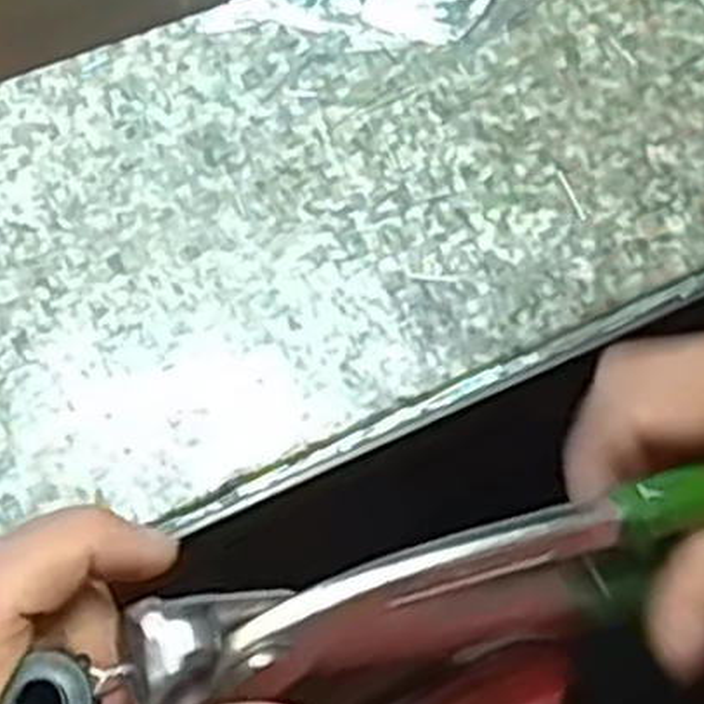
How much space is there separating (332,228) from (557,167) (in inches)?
3.00

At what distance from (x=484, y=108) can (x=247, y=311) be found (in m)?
0.11

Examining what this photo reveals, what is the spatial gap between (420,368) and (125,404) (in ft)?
0.29

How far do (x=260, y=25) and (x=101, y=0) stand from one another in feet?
0.18

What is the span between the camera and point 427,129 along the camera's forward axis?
0.39m

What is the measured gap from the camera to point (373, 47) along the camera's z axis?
0.40m

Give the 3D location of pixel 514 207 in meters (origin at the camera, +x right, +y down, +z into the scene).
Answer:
(0.051, -0.046, 0.379)

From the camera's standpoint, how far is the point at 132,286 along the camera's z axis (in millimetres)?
357

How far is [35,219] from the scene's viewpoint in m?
0.36

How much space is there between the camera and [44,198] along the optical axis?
0.36 m

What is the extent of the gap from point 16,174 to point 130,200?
0.04 m

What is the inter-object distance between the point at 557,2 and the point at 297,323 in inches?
5.94

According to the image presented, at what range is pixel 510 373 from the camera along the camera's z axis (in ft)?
1.20

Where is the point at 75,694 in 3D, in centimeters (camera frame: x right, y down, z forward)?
(-5.1, 6.3, 22.4)

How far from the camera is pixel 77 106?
37.6cm

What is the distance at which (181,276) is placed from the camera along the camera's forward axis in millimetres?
359

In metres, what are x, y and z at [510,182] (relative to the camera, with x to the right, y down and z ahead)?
(0.050, -0.054, 0.383)

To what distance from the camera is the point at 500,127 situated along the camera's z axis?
38.9cm
